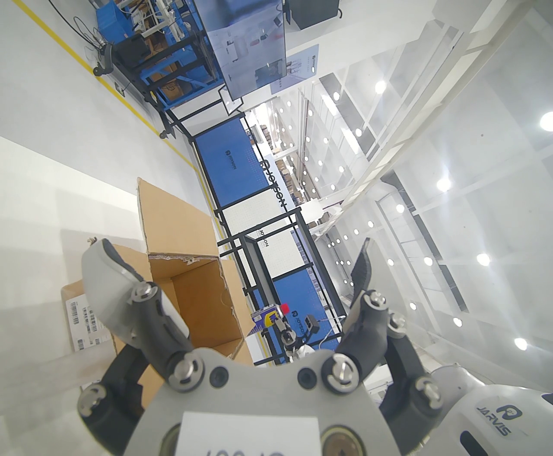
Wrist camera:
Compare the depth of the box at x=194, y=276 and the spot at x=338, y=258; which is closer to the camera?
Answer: That's the box at x=194, y=276.
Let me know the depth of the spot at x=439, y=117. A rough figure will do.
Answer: 412 centimetres.
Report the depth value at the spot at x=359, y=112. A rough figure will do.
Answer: Roughly 439 centimetres.
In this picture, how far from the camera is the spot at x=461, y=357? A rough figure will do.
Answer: 447 centimetres.
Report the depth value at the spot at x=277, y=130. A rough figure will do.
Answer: Close to 517 centimetres.
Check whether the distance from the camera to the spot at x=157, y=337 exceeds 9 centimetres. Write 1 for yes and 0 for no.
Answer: 0
